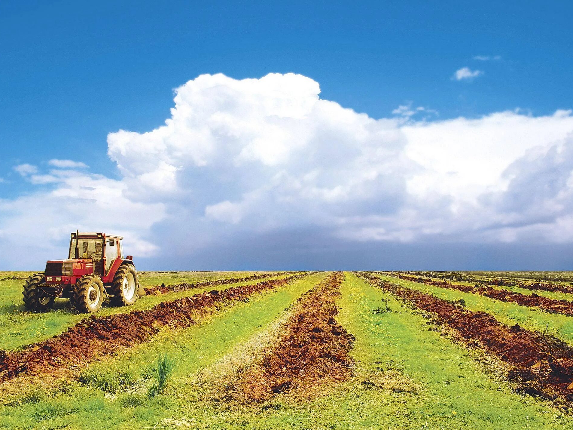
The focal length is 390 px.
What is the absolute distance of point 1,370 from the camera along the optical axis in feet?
32.9

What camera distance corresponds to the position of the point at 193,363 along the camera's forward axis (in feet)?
38.2

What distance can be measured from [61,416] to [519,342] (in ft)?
41.8

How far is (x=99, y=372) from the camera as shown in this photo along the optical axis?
33.2 ft

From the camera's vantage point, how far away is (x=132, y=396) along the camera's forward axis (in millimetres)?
8746

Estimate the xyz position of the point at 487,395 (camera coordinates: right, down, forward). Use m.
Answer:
(4.54, 4.08, 8.73)

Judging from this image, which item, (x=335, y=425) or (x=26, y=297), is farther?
(x=26, y=297)

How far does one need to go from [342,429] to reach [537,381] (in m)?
5.41

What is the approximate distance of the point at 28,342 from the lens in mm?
13325

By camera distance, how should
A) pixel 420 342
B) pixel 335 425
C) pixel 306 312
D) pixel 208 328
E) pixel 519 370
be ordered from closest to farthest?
pixel 335 425 → pixel 519 370 → pixel 420 342 → pixel 208 328 → pixel 306 312

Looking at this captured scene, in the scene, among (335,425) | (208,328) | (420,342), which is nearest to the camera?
(335,425)

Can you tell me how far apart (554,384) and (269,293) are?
2358 centimetres

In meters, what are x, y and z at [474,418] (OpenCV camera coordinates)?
(3.72, 4.04, 7.67)

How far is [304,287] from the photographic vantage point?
4149 centimetres

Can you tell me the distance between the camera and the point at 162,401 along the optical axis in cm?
856

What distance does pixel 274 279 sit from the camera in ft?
177

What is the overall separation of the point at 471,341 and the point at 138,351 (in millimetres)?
11105

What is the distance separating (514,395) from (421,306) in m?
13.4

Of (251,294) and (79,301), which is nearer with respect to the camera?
(79,301)

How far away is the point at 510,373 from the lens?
989cm

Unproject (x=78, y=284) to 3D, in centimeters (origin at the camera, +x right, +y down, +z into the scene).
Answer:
(-982, 330, 1826)

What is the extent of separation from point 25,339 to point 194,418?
30.3ft

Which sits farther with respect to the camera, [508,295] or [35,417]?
[508,295]
